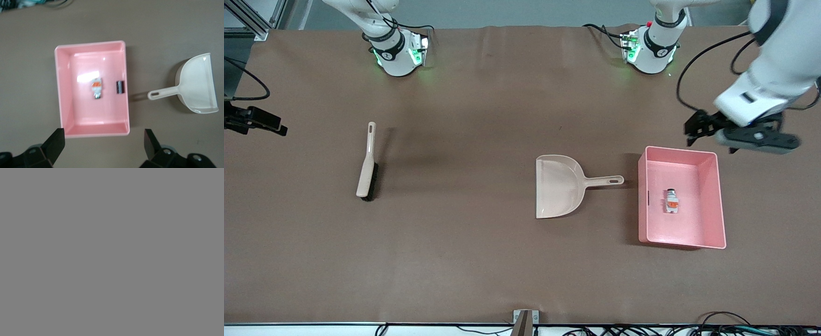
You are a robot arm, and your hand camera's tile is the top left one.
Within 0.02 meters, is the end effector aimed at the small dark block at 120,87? no
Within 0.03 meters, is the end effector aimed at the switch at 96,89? no
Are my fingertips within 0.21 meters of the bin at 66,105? no
